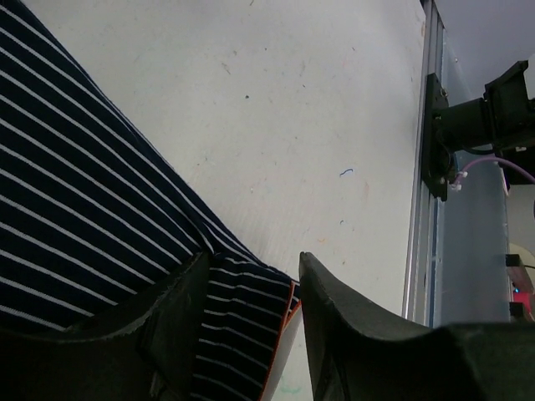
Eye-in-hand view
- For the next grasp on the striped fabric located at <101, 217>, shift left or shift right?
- Left.
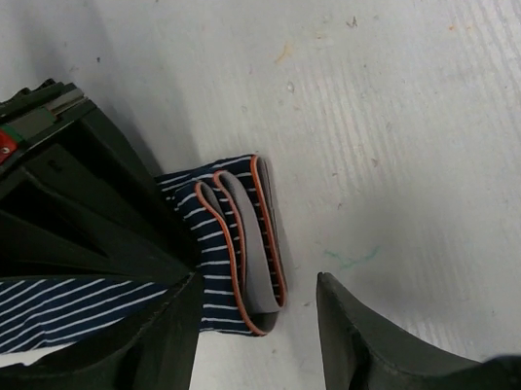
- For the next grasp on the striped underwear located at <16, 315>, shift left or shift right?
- Left.
